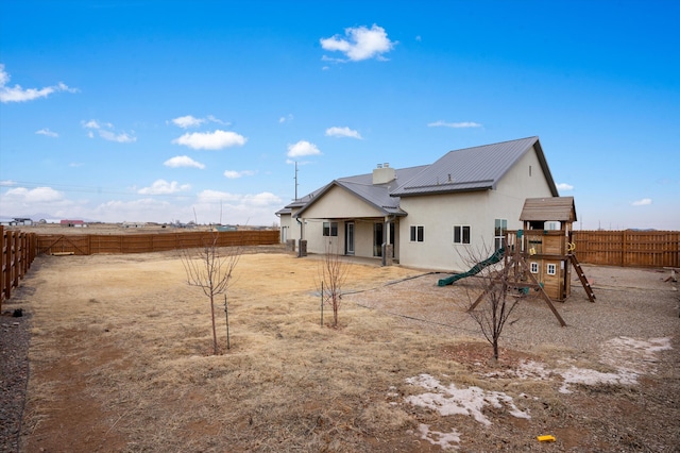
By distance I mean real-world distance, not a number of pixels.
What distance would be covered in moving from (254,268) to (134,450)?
16892 millimetres

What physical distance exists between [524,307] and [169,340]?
9009mm

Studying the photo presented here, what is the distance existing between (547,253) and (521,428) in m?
8.64

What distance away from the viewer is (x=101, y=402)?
4.75m

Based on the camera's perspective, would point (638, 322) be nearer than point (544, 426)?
No

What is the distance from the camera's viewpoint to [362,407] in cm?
448

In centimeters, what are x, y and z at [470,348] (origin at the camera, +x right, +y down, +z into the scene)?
(234, 219, 682)

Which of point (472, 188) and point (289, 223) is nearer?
point (472, 188)

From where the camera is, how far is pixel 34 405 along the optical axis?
15.1ft

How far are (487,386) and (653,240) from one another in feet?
71.7

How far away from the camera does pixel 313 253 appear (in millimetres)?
28000

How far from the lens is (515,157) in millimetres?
18562

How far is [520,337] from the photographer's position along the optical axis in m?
7.64

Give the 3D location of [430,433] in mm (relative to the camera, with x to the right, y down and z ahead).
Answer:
(949, 2158, 3961)

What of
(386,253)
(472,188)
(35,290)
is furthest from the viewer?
(386,253)

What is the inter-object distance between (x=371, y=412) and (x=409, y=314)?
551 cm

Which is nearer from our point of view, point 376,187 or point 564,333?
point 564,333

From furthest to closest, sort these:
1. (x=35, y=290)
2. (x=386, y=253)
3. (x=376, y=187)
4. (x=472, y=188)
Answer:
(x=376, y=187) → (x=386, y=253) → (x=472, y=188) → (x=35, y=290)

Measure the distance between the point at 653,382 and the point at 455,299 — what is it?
638 cm

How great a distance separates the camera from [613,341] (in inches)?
288

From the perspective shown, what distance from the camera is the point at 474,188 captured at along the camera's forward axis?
17141mm

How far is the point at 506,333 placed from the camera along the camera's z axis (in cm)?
796

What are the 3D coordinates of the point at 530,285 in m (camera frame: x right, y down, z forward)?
(4.85, 1.50, 9.64)
